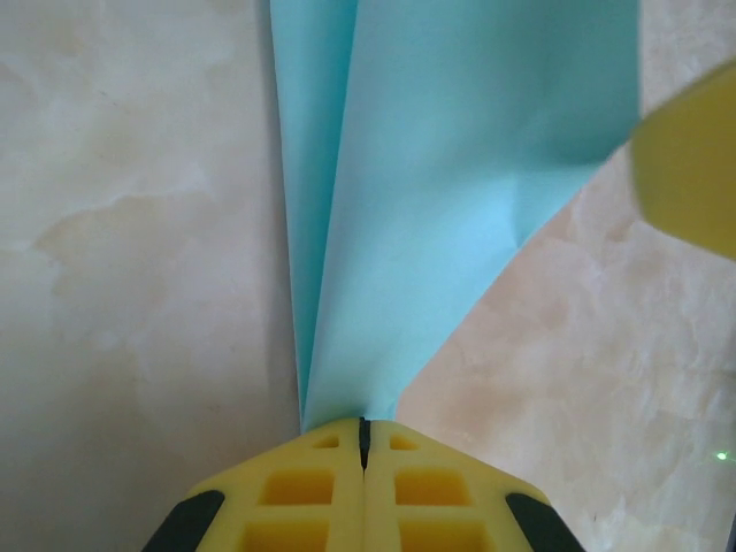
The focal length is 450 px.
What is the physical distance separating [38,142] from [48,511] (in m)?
0.057

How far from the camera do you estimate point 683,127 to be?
0.055 meters

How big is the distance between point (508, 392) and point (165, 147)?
10.3 cm

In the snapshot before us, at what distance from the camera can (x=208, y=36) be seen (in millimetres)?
87

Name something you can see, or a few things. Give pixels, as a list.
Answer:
- paper [460,173]

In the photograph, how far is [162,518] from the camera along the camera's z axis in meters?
0.076

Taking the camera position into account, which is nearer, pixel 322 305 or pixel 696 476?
pixel 322 305

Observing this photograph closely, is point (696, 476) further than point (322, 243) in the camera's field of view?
Yes

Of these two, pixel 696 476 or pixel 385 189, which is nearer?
pixel 385 189

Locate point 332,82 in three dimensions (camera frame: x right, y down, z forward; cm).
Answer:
(-0.6, -4.0, 9.1)

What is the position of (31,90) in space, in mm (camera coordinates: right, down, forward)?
(-52, -30, 71)

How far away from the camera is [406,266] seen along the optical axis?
9.6 cm

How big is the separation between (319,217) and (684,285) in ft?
0.565

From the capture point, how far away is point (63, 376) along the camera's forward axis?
0.070 metres

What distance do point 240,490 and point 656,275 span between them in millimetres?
173

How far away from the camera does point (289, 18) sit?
0.300 ft

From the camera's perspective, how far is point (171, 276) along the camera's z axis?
8.0 cm

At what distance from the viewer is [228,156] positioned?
0.087 metres
